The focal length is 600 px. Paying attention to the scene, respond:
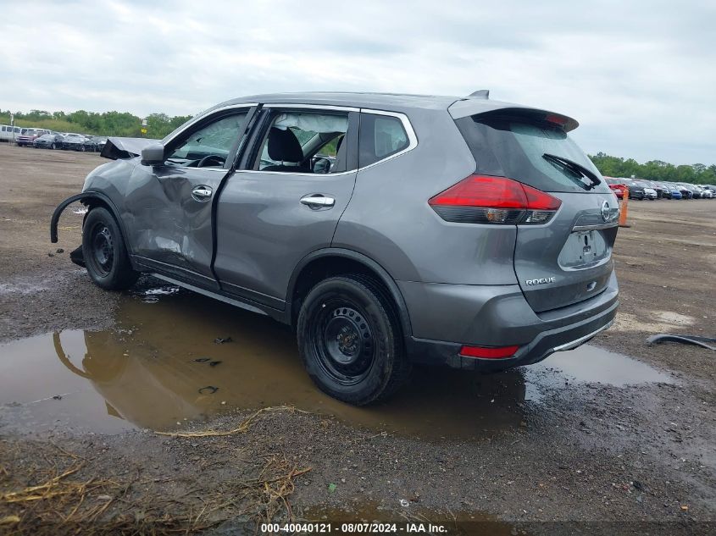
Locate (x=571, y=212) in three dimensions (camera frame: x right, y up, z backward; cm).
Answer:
(123, 32, -345)

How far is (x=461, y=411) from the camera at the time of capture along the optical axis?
12.8ft

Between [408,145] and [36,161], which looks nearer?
[408,145]

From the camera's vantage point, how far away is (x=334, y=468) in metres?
3.05

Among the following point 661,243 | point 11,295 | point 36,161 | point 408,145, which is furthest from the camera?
point 36,161

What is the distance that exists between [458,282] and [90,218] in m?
3.99

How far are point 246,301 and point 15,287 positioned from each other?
2.76 m

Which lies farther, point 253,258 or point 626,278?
point 626,278

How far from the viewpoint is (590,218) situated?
362 centimetres

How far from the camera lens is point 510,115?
3549 mm

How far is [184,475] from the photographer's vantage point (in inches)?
113

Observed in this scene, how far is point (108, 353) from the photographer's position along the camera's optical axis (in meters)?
4.34

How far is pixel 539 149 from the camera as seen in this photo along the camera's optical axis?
358 centimetres

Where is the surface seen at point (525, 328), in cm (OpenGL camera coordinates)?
(90, -33, -324)

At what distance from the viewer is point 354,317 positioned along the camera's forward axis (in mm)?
3658

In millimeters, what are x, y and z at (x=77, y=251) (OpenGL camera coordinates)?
(-2842, 163, -6094)

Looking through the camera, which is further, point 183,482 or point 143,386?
point 143,386

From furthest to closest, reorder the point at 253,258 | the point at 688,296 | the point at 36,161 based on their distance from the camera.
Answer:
the point at 36,161 → the point at 688,296 → the point at 253,258

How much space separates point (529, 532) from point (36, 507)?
2.13m

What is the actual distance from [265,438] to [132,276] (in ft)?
9.51

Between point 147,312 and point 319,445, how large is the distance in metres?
2.67

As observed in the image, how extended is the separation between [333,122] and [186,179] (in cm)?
134

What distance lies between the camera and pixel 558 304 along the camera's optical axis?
3488 millimetres
